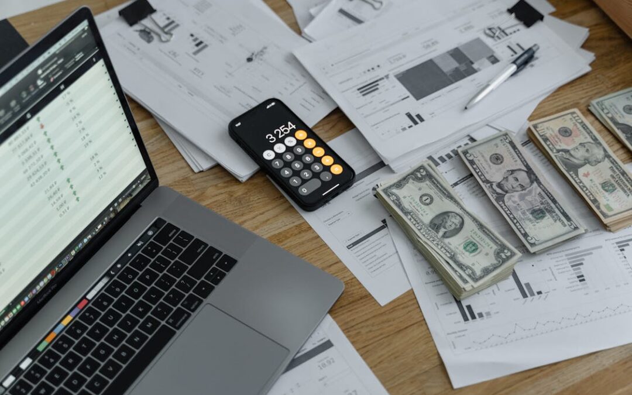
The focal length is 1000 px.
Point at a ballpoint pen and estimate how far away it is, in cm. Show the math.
Location: (504, 74)
Edge pixels: (465, 108), (538, 46)
Span in the image = sqrt((538 - 465)^2 + (108 - 46)^2) = 96 px
Actual span ≈ 10.5 cm
Depth = focal length * actual span / span in the image = 1000 * 10.5 / 96 = 109.4 cm
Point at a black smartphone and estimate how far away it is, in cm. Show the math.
Location: (291, 154)
Edge pixels: (242, 113), (338, 193)
Span in the image = sqrt((338 - 242)^2 + (193 - 113)^2) = 125 px
Actual span ≈ 12.9 cm
Depth = focal length * actual span / span in the image = 1000 * 12.9 / 125 = 103.2 cm
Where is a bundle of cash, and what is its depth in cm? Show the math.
Location: (447, 231)
Edge pixels: (395, 179), (497, 281)
Span in the image = sqrt((497 - 395)^2 + (281 - 179)^2) = 144 px
Actual span ≈ 14.1 cm
Depth = focal length * actual span / span in the image = 1000 * 14.1 / 144 = 97.9 cm
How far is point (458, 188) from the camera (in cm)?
103.3
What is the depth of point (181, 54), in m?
1.117
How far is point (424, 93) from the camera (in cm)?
109.4
